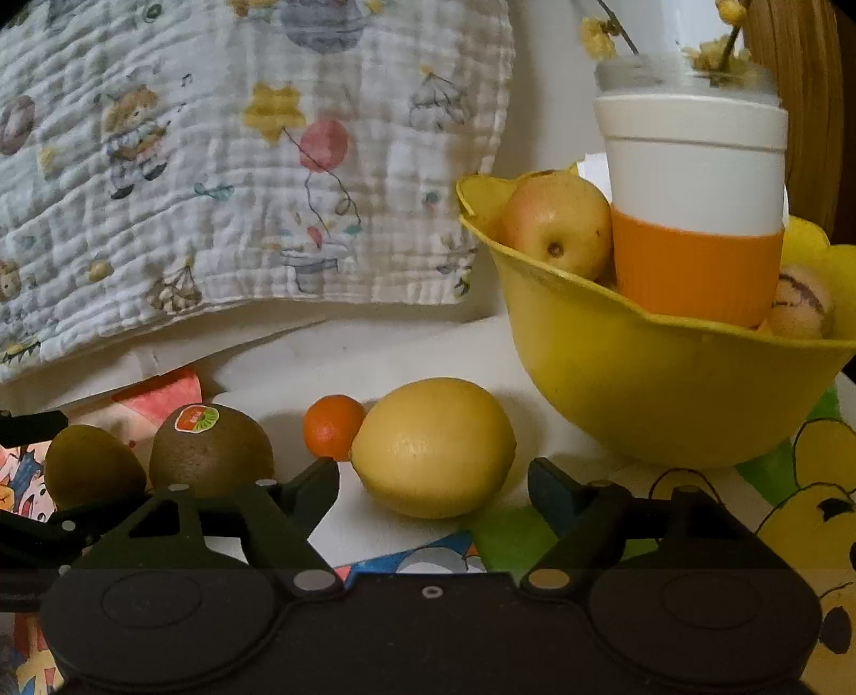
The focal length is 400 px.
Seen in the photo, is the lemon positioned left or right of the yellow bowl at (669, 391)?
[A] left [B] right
A
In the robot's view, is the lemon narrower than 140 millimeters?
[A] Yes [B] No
A
